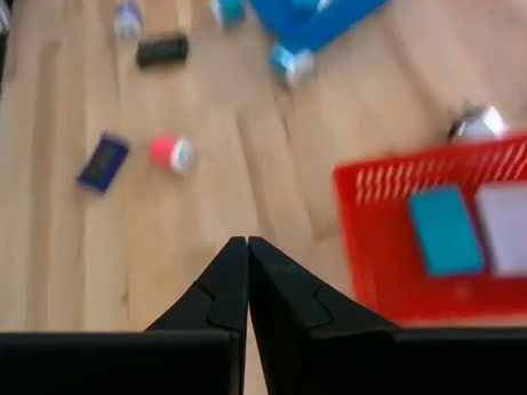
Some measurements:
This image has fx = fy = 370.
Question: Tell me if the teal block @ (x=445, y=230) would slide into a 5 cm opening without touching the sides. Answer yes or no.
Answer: Yes.

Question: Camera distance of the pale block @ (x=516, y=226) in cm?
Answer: 24.8 cm, roughly.

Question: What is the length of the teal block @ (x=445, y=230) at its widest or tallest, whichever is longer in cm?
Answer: 6.3 cm.

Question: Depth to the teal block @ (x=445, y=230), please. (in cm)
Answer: I'd estimate 26.3 cm.

